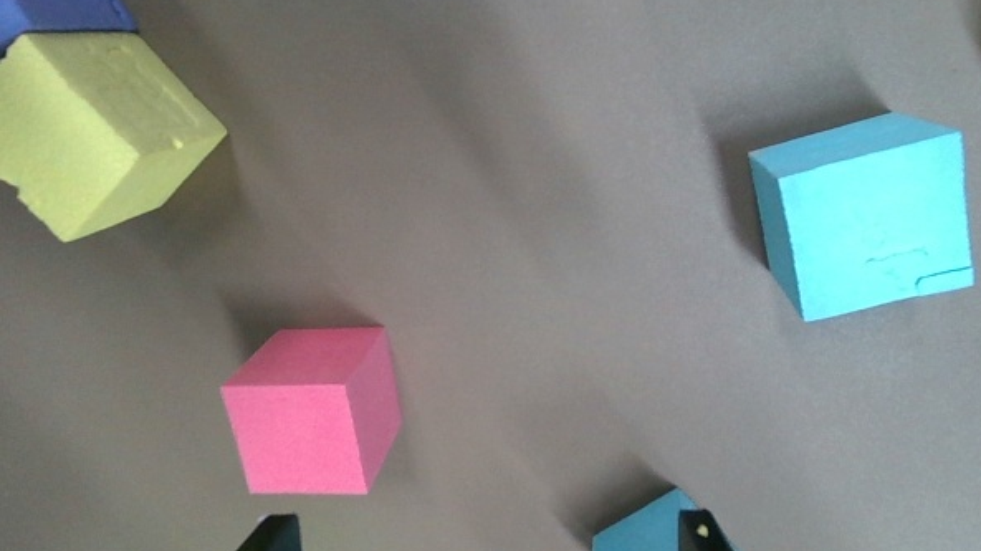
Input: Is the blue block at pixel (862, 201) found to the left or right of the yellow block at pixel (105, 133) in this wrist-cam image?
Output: right
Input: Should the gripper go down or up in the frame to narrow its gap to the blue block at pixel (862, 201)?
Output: up
